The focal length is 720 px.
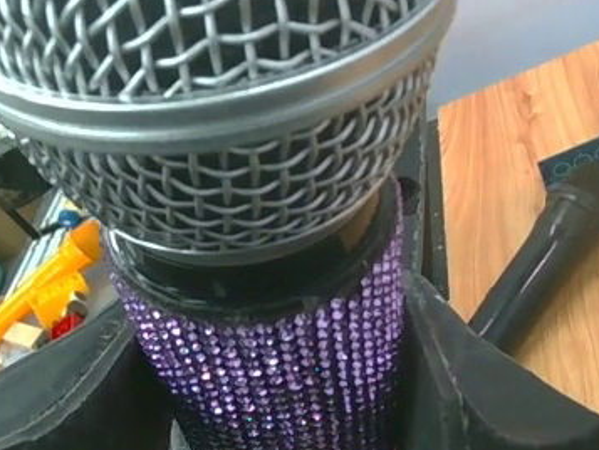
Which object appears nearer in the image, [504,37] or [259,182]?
[259,182]

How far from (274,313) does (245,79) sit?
0.035m

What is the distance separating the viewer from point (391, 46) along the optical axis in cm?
6.6

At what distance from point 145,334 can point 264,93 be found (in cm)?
5.0

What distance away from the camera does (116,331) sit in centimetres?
10.9

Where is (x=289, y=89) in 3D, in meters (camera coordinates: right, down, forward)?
(-0.001, -0.012, 0.064)

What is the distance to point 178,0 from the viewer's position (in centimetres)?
6.0

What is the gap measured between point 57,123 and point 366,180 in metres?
0.033

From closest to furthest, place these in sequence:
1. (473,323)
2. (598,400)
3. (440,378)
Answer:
(440,378)
(598,400)
(473,323)

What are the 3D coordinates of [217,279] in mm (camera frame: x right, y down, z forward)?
(-10, 7, 89)

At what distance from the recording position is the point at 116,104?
0.213ft

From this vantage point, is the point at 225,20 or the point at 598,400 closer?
the point at 225,20

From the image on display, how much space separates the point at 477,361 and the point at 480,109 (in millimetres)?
609

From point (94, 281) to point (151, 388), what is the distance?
75.4cm

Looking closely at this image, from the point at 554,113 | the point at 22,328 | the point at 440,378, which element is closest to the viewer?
the point at 440,378

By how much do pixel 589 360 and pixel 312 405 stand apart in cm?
39.4

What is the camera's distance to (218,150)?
67 mm

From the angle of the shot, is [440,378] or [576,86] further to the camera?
[576,86]

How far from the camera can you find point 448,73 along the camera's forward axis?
2.382ft

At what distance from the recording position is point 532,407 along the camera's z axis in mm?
79

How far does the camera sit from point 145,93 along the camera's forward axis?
6.5 centimetres

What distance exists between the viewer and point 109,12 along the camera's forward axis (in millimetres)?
62

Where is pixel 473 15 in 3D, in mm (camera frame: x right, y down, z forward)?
(166, -198, 675)
